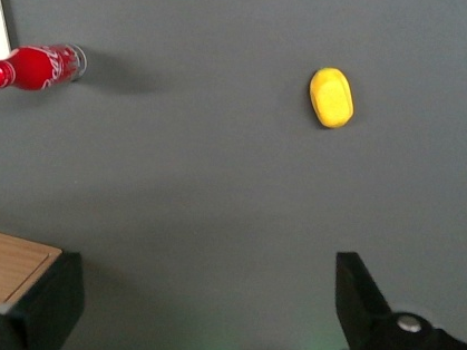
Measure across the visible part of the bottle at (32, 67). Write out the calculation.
True size ~ 5.0 cm
Opposite edges: (31, 46), (33, 89)
Apparent size = sqrt((33 - 31)**2 + (89 - 46)**2) = 43 px
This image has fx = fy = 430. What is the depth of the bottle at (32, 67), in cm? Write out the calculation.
Distance = focal length * true size / apparent size = 430 * 5.0 / 43 = 50.0 cm
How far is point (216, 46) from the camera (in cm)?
59.2
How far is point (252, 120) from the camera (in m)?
0.610
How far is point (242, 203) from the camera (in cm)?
63.2
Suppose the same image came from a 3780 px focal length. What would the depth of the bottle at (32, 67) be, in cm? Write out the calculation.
Distance = focal length * true size / apparent size = 3780 * 5.0 / 43 = 439.5 cm
